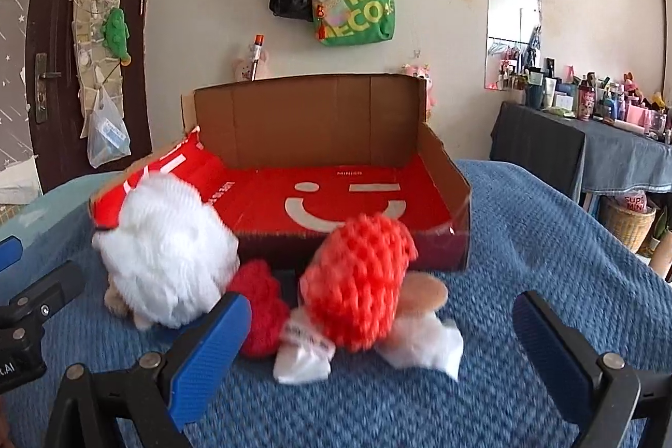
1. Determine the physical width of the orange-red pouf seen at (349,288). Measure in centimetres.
The real-world width of the orange-red pouf seen at (349,288) is close to 5.1 cm.
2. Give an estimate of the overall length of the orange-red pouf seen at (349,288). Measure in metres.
The span of the orange-red pouf seen at (349,288) along its longest direction is 0.078 m.
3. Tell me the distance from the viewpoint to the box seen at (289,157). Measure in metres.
The box seen at (289,157) appears at a camera distance of 0.464 m.
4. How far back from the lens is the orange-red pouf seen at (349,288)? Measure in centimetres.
The depth of the orange-red pouf seen at (349,288) is 15.9 cm.
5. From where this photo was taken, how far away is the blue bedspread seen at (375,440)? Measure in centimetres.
From the lens, the blue bedspread seen at (375,440) is about 12.1 cm away.
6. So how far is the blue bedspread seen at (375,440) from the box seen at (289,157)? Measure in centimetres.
Going straight from the blue bedspread seen at (375,440) to the box seen at (289,157) covers 41.1 cm.
